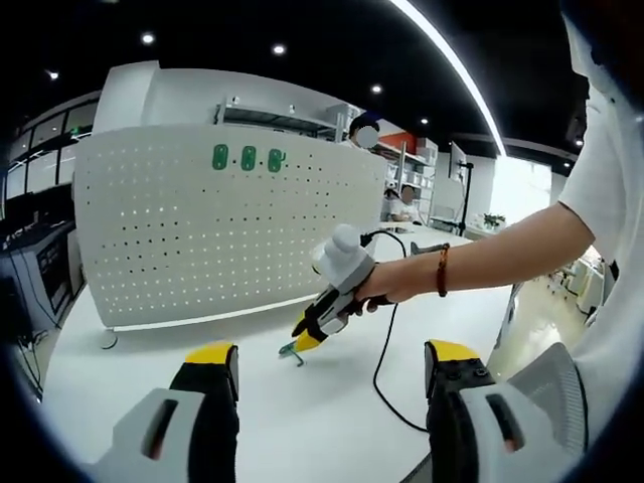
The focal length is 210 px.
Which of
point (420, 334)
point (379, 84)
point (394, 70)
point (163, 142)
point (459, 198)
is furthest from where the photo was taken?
point (459, 198)

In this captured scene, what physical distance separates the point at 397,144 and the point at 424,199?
4.743 ft

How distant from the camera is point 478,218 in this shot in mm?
3029

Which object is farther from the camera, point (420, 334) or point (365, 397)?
point (420, 334)

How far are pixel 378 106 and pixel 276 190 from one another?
14.014 ft

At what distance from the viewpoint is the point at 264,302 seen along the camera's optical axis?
0.442m

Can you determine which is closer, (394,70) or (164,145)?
(164,145)

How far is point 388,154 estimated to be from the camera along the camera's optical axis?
146.64 inches

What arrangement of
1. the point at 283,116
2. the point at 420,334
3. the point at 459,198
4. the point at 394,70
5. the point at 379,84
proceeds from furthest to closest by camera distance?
the point at 459,198
the point at 379,84
the point at 394,70
the point at 283,116
the point at 420,334

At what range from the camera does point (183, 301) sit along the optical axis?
0.330 m

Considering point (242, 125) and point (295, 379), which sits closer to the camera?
point (295, 379)

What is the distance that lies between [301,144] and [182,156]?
226 mm

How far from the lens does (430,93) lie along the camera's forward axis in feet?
8.800

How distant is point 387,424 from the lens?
7.99 inches

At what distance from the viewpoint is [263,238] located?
1.311ft

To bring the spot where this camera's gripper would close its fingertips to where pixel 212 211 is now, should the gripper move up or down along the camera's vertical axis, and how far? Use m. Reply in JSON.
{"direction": "up", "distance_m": 0.110}

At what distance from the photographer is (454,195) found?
15.006 ft

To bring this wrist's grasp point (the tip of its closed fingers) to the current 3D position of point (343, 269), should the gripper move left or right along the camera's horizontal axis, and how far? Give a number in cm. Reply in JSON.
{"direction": "right", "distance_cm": 2.3}

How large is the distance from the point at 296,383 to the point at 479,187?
234.30 inches

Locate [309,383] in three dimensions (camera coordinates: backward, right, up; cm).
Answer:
(-27.1, -2.7, -20.7)

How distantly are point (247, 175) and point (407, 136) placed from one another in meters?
5.070

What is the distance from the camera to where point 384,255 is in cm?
92.2

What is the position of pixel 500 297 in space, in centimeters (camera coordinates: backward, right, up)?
(-57.1, 63.2, -18.7)

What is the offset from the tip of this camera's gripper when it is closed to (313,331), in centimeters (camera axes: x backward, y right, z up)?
(-16.8, -1.8, -7.4)

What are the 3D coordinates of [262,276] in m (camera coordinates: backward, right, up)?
(-0.422, -0.135, -0.062)

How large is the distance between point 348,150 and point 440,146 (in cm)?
576.7

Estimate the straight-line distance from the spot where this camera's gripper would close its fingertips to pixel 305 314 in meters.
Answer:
0.224
